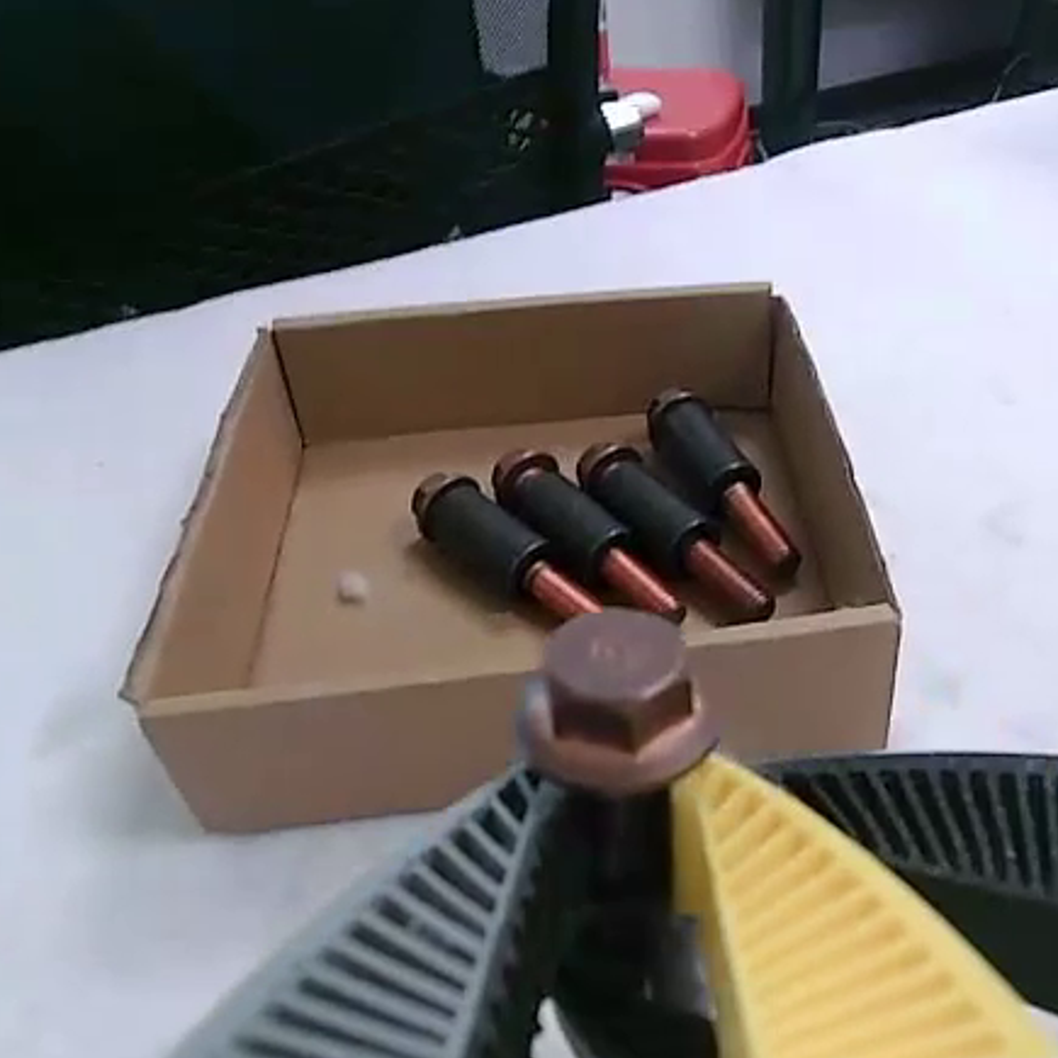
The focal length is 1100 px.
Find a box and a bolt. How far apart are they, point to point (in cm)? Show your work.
Box: pixel (370, 730), depth ≈ 25.9 cm
Bolt: pixel (614, 687), depth ≈ 11.6 cm
Offset in the image plane ≈ 6.9 cm
Depth offset = 25.9 − 11.6 = 14.3 cm
Straight-line distance = √(offset in the image plane² + depth offset²) = √(6.9² + 14.3²) = 15.9 cm
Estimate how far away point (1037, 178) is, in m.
0.508
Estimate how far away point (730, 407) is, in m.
0.401
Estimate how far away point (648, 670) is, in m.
0.118
